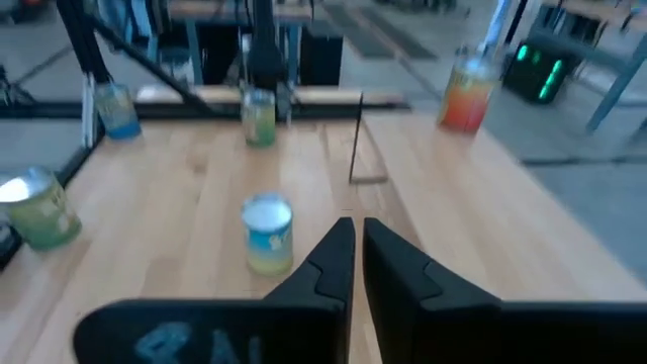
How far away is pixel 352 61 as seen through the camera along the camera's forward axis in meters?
3.78

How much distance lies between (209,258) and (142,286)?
92 millimetres

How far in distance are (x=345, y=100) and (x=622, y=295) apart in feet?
2.40

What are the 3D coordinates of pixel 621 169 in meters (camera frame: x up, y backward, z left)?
(0.081, -2.471, -2.291)

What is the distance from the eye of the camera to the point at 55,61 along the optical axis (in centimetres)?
291.9

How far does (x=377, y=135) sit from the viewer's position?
49.4 centimetres

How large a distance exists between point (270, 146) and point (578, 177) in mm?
2557

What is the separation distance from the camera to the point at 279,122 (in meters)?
0.81

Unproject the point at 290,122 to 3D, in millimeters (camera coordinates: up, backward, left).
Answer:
(142, -812, 76)

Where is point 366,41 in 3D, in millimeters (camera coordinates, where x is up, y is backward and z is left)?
(1845, -4356, -601)

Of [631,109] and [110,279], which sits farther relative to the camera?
[631,109]

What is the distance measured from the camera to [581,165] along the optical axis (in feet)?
8.11

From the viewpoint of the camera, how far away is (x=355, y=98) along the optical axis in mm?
934

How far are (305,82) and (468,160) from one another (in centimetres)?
244.5

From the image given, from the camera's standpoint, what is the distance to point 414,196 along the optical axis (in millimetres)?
388

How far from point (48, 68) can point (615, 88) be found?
4872mm

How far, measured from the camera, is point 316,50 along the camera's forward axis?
2.54 m

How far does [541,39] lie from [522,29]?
647 mm

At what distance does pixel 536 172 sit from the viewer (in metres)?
2.35

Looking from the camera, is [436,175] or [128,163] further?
[128,163]

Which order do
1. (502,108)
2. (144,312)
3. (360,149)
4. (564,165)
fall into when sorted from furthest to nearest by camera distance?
(502,108)
(564,165)
(360,149)
(144,312)

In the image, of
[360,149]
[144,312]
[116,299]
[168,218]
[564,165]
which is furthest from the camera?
[564,165]

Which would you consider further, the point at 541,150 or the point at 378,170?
the point at 541,150
